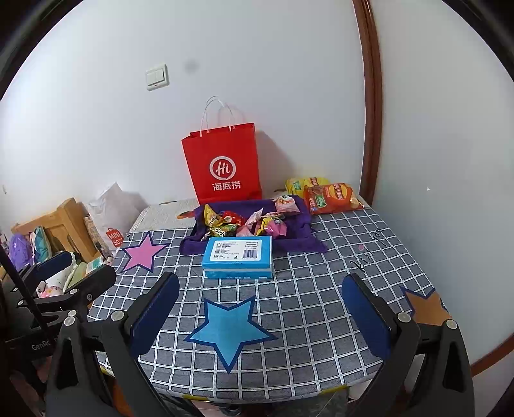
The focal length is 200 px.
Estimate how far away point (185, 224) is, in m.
0.635
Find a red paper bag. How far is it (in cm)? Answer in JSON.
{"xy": [220, 155], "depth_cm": 57.7}
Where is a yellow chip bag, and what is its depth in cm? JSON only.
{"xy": [295, 186], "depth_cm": 68.1}
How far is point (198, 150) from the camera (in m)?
0.563
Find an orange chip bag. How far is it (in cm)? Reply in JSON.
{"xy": [338, 197], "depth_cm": 60.4}
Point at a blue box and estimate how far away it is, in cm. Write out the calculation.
Pixel: (243, 257)
Opposite edges: (202, 258), (272, 256)
Size in the image = √((272 - 202)² + (258 - 256)²) = 70 px
Real size ≈ 15.5 cm
Depth = focal length × real size / size in the image = 200 × 15.5 / 70 = 44.3 cm
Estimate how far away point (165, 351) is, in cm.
28.5
